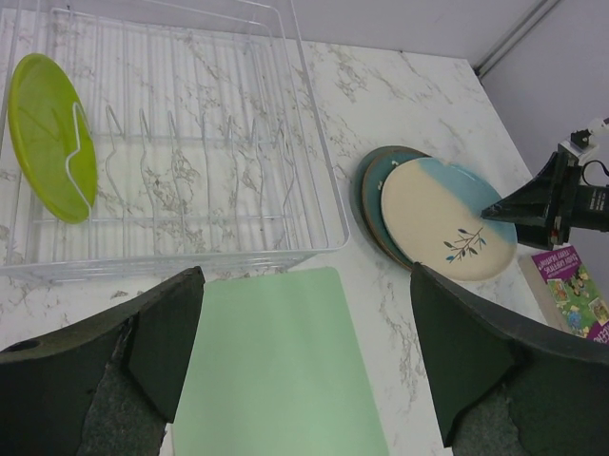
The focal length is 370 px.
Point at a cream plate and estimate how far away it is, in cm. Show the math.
Location: (434, 199)
Endpoints: (382, 188), (515, 250)
Size in the image = √((515 - 382)² + (250 - 188)²) = 147 px
True size ≈ 21.2 cm
Depth = focal length × true size / size in the image = 370 × 21.2 / 147 = 53.4 cm
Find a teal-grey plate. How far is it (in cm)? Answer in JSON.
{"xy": [382, 161], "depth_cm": 56.2}
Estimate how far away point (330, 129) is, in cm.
58.7
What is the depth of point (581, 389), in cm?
5.5
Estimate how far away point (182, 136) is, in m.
0.482
